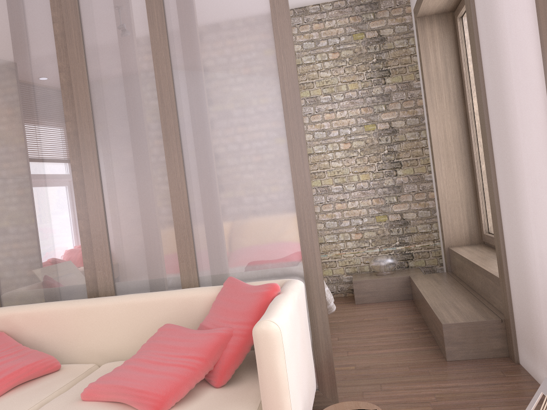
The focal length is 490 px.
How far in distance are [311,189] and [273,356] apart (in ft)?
3.88

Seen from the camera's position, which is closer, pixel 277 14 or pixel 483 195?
pixel 277 14

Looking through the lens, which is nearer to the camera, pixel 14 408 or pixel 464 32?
pixel 14 408

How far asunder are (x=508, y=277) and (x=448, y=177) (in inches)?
79.7

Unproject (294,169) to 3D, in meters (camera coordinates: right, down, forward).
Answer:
(0.12, -0.19, 2.68)

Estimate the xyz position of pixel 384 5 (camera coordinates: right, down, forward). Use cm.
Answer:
(119, -215, 533)

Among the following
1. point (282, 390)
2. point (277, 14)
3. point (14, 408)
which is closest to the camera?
point (282, 390)

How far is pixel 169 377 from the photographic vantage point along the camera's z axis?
1884mm

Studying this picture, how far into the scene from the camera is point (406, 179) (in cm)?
535

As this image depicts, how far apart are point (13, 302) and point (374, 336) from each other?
2.58m

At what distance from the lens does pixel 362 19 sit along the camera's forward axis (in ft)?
17.6

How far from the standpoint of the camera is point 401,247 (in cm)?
538

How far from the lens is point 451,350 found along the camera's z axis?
316 centimetres

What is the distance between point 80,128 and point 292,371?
6.44ft

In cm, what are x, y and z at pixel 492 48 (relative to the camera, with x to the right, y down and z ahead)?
(121, -87, 274)

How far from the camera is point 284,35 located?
2.67m

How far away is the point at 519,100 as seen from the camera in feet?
8.09

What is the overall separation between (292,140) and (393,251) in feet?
10.1

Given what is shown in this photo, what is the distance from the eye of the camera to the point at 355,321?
4413mm

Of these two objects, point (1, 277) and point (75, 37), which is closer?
point (75, 37)

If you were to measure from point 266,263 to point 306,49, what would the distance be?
3443 mm

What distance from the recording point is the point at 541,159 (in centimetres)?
241

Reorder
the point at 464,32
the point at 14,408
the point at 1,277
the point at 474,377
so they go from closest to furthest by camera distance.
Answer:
the point at 14,408 → the point at 474,377 → the point at 1,277 → the point at 464,32
